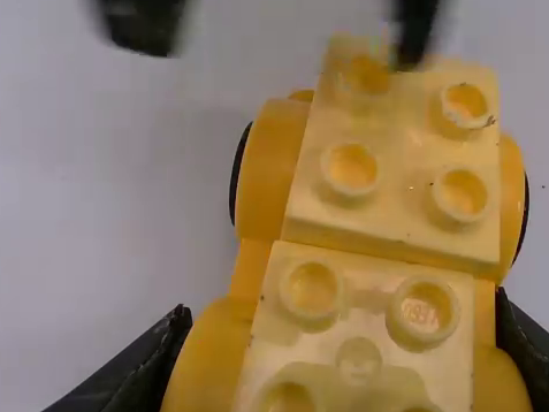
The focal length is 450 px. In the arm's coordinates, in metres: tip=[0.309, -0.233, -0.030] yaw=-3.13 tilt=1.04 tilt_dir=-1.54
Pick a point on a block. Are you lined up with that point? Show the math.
Block: at (358, 355)
Where the gripper would land if it went straight down: (326, 332)
Error right in the image ≈ 0.006 m
Error up in the image ≈ -0.011 m
Image right, in the arm's axes = (cos(yaw), sin(yaw)) = (cos(-3.13), sin(-3.13)) = (-1.000, -0.012)
Image up, in the arm's axes = (-sin(yaw), cos(yaw)) = (0.012, -1.000)
Move = error right · image right + error up · image up = 0.006 · (-1.000, -0.012) + (-0.011) · (0.012, -1.000) = (-0.006, 0.011) m
Target = tip + move = (0.309, -0.233) + (-0.006, 0.011) = (0.303, -0.222) m
Distance to move = √((-0.006)² + 0.011²) = 0.013 m
Lined up (within 0.02 m)? 0.013 < 0.02, so yes
